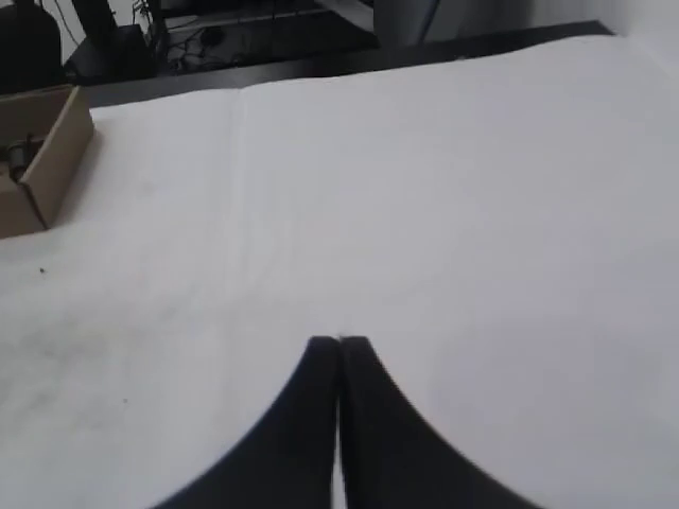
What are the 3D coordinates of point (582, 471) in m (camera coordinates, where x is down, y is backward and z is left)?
(0.101, -0.222, -0.102)

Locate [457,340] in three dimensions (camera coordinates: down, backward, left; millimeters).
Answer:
(58, -276, -62)

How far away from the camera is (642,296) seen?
291 mm

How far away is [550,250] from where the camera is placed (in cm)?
32.2

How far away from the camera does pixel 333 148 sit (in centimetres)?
42.8

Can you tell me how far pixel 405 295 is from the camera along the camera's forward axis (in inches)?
11.93

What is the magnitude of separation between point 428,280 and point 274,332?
0.095 metres

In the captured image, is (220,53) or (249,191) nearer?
(249,191)

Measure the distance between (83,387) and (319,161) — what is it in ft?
0.757

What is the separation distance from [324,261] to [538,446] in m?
0.158

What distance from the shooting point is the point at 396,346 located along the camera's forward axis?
27.7 centimetres

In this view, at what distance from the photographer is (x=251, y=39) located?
7.860 ft

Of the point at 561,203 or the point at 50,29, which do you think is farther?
the point at 50,29

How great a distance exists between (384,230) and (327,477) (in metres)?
0.284

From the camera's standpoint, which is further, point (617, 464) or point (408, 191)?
point (408, 191)

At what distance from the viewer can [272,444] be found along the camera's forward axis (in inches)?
2.92

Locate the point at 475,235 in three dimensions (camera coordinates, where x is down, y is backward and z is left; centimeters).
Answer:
(0.3, -33.7, -8.7)

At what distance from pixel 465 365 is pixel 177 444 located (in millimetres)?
144

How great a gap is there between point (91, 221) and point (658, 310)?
1.200 ft

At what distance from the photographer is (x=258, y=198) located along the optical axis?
1.260 ft

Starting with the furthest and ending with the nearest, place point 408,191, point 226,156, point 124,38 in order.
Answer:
point 124,38, point 226,156, point 408,191

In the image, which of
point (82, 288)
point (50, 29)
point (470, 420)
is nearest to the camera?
point (470, 420)

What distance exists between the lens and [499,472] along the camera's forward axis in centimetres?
22.4
